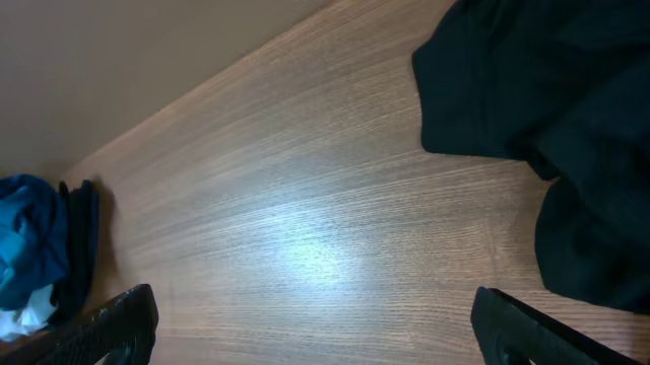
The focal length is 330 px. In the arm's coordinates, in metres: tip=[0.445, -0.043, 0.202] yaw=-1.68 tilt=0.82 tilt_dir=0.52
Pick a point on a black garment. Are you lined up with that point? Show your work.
Black garment: at (531, 66)
Spot straight below the gripper: (461, 269)
Offset right in the picture ≈ 0.066 m
Offset up in the picture ≈ 0.144 m
Picture right, in the arm's axes = (cos(yaw), sin(yaw)) = (cos(-1.68), sin(-1.68)) = (-0.109, -0.994)
Picture up, in the arm's axes = (-sin(yaw), cos(yaw)) = (0.994, -0.109)
Move = offset right * picture right + offset up * picture up = 0.066 * (-0.109, -0.994) + 0.144 * (0.994, -0.109) = (0.136, -0.081) m
Target = tip + move = (0.445, -0.043) + (0.136, -0.081) = (0.581, -0.124) m
Distance to move = sqrt(0.136^2 + (-0.081)^2) = 0.158 m
Lined up (within 0.02 m)? 0.158 >= 0.02, so no
